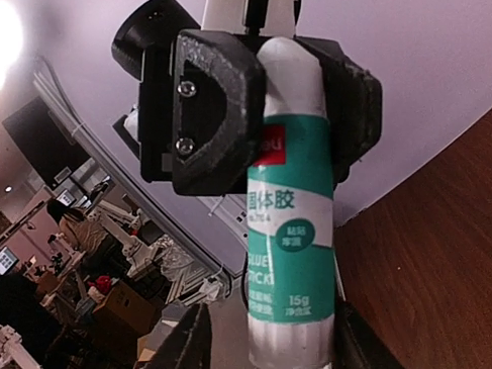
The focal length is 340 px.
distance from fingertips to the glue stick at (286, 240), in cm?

3.3

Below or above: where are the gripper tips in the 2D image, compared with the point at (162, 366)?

above

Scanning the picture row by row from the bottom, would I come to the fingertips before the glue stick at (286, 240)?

yes

